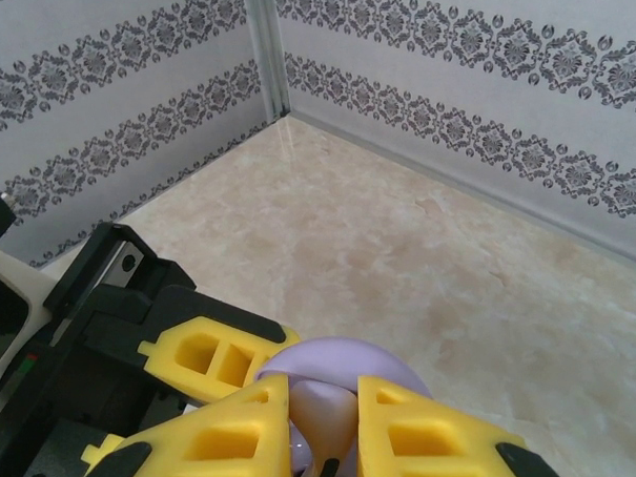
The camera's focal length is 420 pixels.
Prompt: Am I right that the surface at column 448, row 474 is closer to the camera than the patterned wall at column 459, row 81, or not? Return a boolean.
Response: true

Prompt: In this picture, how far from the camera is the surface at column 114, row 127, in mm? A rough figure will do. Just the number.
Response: 664

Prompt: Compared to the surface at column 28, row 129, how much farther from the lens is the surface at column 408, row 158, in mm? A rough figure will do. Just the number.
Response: 132

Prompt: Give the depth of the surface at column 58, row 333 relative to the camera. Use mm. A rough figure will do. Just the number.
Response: 120

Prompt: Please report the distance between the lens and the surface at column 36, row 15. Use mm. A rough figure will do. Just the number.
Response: 528

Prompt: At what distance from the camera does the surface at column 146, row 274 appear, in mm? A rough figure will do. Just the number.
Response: 153

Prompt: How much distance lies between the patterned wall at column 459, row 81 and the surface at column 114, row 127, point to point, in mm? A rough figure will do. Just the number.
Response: 534

